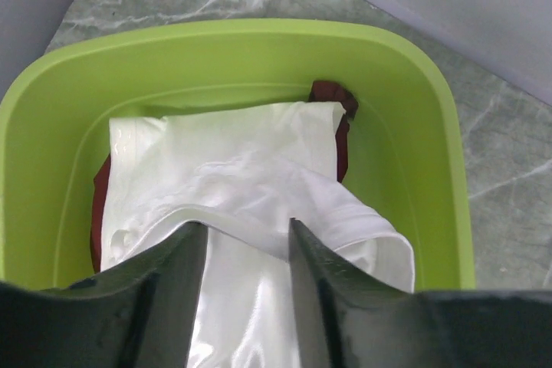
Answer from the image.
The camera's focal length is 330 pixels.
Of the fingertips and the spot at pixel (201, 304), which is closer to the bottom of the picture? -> the spot at pixel (201, 304)
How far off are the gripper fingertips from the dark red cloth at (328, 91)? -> roughly 13.3 cm
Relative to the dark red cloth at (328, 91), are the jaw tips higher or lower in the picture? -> lower
